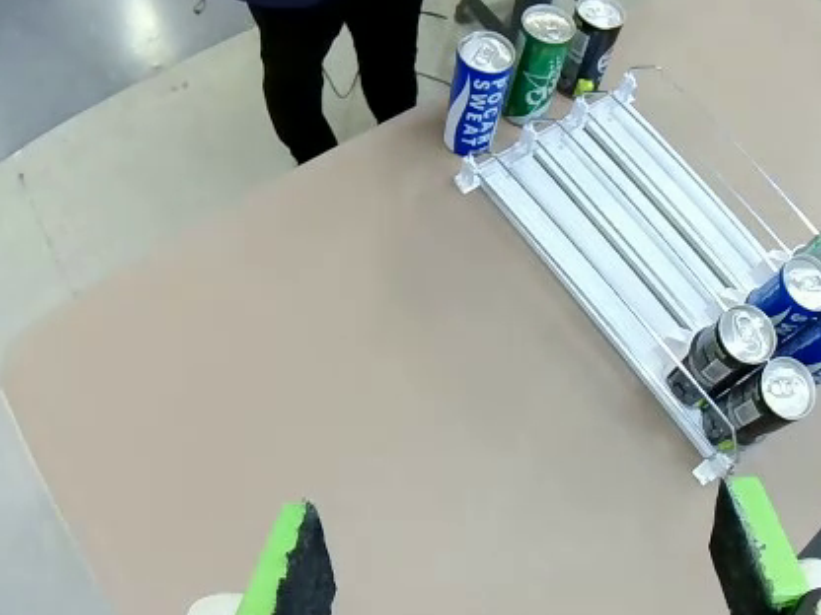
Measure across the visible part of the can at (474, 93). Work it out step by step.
Physical span ≈ 5.1 cm
Opposite edges: (450, 87), (503, 100)
Span in pixels = √((503 − 450)² + (100 − 87)²) = 55 px
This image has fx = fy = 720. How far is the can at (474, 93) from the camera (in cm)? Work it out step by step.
Distance = focal length × physical span ÷ span in pixels = 720 × 5.1 ÷ 55 = 66.8 cm
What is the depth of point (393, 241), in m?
0.668
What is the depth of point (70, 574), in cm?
123.1
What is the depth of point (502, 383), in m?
0.628
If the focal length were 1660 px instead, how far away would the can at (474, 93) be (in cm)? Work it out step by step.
Distance = focal length × physical span ÷ span in pixels = 1660 × 5.1 ÷ 55 = 153.9 cm
